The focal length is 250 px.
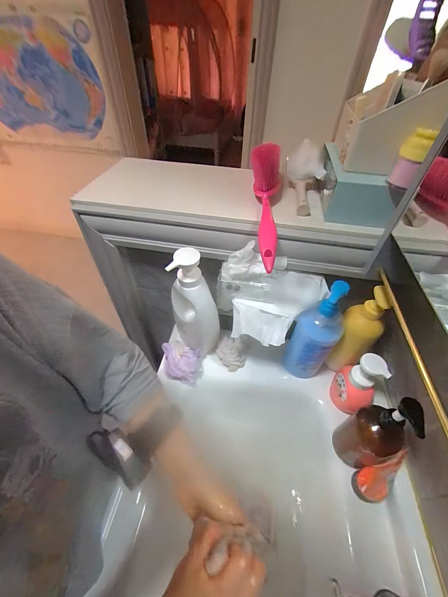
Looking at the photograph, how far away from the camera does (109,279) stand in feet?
2.216

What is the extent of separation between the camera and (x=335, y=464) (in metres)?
0.482

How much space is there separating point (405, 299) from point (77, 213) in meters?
0.679

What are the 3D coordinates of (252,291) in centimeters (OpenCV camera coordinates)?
(5.9, -1.4, 51.9)

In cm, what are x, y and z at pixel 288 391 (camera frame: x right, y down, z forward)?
(14.9, 21.3, 58.2)

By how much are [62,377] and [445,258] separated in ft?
2.127

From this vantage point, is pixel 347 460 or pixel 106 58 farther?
pixel 106 58

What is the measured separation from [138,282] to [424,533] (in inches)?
29.16

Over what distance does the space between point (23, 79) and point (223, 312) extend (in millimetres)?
2404

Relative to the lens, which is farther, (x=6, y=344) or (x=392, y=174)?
(x=392, y=174)

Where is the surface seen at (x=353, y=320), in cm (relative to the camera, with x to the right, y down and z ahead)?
(25.5, 4.3, 49.7)

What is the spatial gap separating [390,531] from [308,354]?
0.984ft

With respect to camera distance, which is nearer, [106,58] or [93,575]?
[93,575]

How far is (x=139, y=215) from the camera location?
0.519 meters

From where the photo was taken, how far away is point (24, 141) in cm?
197.1

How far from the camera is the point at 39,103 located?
180.4 cm

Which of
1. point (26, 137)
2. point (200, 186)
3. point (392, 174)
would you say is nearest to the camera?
point (392, 174)

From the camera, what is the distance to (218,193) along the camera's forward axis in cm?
77.7

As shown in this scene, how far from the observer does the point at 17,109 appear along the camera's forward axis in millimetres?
1853

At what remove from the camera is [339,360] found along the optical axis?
0.544 metres

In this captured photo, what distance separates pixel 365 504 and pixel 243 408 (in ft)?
0.875

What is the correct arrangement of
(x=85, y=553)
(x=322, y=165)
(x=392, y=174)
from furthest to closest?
(x=322, y=165) → (x=392, y=174) → (x=85, y=553)

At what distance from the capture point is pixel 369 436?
0.415m
